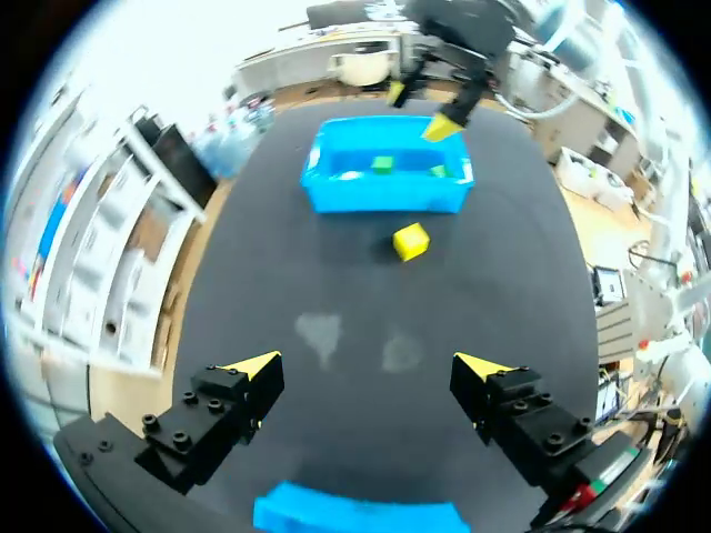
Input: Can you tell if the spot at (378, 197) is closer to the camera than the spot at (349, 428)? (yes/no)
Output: no
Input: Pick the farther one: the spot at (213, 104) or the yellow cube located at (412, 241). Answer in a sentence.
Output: Between the spot at (213, 104) and the yellow cube located at (412, 241), the more distant from the lens is the spot at (213, 104).
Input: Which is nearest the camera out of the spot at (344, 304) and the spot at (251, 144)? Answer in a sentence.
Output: Of the spot at (344, 304) and the spot at (251, 144), the lower depth value goes to the spot at (344, 304).
